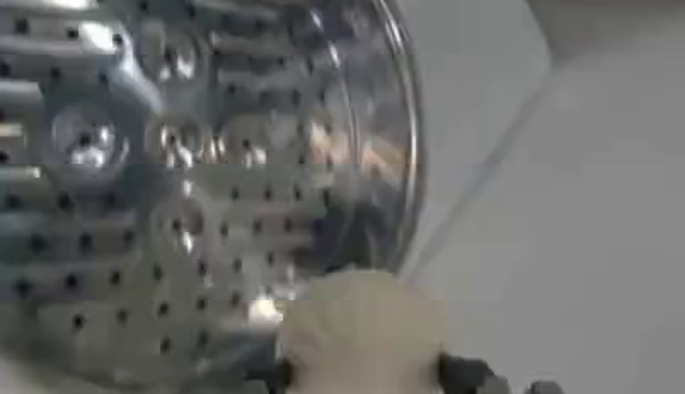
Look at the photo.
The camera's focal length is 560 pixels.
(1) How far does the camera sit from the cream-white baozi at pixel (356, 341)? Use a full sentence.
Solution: Looking through the camera, the cream-white baozi at pixel (356, 341) is about 197 millimeters away.
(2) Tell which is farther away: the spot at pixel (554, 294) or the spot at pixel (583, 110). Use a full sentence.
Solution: Out of the spot at pixel (554, 294) and the spot at pixel (583, 110), the one further from the camera is the spot at pixel (583, 110).
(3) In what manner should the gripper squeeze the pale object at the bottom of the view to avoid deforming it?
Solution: Gently
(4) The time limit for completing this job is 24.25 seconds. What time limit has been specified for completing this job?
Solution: 24.25 seconds
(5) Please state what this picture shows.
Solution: A shiny, round, perforated metal item rests on a light surface, with a smooth cream-coloured object between dark gripper tips at the bottom edge.
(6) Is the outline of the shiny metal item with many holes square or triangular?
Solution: Round
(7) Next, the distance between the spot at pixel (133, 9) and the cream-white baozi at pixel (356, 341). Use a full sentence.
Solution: The segment joining the spot at pixel (133, 9) and the cream-white baozi at pixel (356, 341) has a length of 254 millimeters.
